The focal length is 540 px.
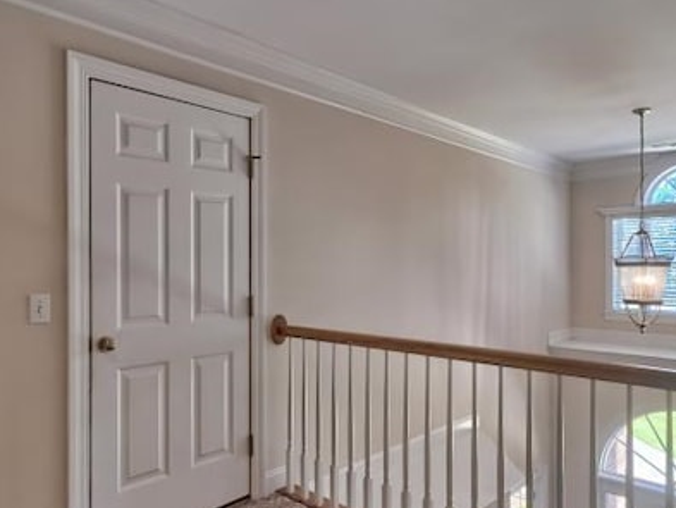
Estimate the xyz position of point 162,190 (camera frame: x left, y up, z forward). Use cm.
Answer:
(80, 29, 256)

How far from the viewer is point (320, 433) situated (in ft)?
10.2

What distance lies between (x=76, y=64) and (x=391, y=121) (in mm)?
2075

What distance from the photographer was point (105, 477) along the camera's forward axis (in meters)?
2.30

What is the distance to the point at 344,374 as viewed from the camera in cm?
333

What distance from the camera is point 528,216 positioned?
5.32 metres

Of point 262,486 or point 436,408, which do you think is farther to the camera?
point 436,408

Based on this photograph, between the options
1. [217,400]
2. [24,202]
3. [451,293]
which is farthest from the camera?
[451,293]

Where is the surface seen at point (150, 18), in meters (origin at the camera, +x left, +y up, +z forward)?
(0.81, 1.02, 2.48)

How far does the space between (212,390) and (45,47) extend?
1.64 m

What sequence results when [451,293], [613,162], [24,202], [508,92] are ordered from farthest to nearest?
[613,162] → [451,293] → [508,92] → [24,202]

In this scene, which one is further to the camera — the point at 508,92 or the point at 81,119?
the point at 508,92

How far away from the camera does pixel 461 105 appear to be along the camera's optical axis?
3.87m

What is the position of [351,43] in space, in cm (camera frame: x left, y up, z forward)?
(-7, 106, 286)

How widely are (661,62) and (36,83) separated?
3.14 metres

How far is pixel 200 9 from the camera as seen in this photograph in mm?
2511

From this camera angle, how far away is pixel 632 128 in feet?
14.7

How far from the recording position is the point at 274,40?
2826 mm

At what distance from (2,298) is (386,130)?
2.53 m

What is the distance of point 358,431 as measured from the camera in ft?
11.2

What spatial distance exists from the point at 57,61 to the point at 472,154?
10.6 feet

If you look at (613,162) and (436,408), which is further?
(613,162)

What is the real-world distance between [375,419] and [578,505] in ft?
11.5
